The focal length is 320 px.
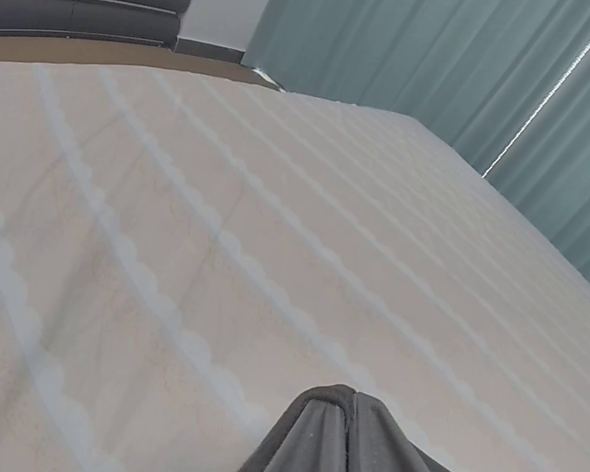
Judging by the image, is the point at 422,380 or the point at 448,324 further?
the point at 448,324

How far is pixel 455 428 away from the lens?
21.1 centimetres

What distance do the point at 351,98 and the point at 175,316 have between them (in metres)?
1.621

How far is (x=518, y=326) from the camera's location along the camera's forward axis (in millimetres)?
367

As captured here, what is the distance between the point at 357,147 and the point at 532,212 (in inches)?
40.40

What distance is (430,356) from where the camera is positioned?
0.259 metres

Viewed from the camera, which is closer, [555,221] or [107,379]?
[107,379]

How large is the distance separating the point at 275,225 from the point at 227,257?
6.7 cm

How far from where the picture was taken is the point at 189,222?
0.840 feet

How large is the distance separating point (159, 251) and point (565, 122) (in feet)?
4.672

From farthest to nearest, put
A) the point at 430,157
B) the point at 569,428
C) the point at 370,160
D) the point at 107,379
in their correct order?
the point at 430,157 > the point at 370,160 > the point at 569,428 > the point at 107,379

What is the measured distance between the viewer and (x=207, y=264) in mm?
235

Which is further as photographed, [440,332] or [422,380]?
[440,332]

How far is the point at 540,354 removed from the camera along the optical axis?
1.122ft

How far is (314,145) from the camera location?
0.475 m

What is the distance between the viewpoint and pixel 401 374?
0.232m

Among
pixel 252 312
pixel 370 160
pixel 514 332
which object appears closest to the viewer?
pixel 252 312

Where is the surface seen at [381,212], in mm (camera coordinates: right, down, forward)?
(113, -32, 417)

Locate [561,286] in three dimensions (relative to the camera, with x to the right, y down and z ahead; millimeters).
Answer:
(612, 120, 592)

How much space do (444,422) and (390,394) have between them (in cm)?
5.4

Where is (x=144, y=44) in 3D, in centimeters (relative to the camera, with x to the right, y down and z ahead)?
(-84.7, -102.9, 155.7)

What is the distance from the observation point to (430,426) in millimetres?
205

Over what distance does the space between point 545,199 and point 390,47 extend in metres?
1.002
